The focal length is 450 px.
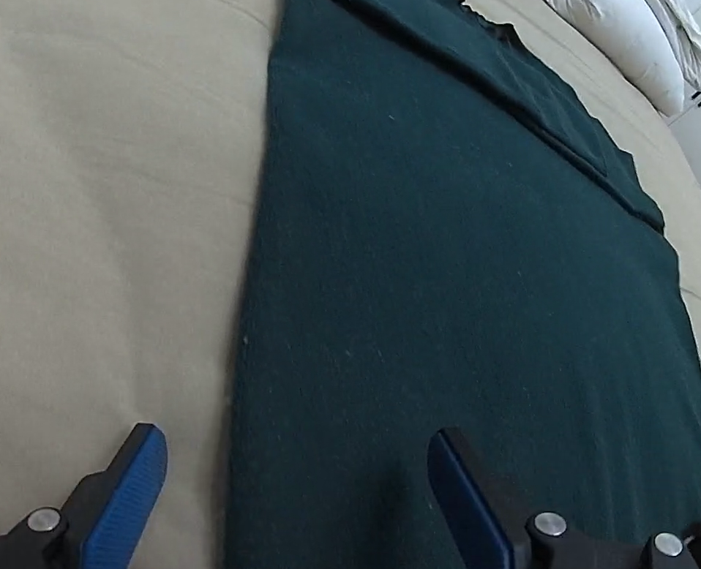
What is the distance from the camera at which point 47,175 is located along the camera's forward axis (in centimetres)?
12.8

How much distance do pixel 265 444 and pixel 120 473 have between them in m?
0.050

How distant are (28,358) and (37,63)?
13.7 centimetres

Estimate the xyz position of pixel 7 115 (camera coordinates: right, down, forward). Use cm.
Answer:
(-13.0, -6.9, 12.8)

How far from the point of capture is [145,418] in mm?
114

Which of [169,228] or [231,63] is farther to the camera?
[231,63]

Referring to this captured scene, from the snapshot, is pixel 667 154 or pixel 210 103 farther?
pixel 667 154

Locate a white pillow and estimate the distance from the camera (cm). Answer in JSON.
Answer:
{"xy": [617, 11], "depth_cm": 101.0}

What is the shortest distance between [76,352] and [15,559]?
0.073 metres

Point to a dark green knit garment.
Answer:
[427, 274]

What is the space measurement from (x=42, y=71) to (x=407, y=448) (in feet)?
0.702

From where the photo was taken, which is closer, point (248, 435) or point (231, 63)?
point (248, 435)

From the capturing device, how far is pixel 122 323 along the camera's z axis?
12.3 centimetres

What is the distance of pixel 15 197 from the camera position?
117 mm

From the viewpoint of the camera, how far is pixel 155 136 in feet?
0.529

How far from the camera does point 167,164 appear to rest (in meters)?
0.158

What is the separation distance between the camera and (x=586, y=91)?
0.650 metres

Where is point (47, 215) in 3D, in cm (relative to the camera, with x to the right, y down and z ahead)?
(-9.9, -2.4, 12.2)

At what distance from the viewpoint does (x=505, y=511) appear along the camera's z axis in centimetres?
7.8
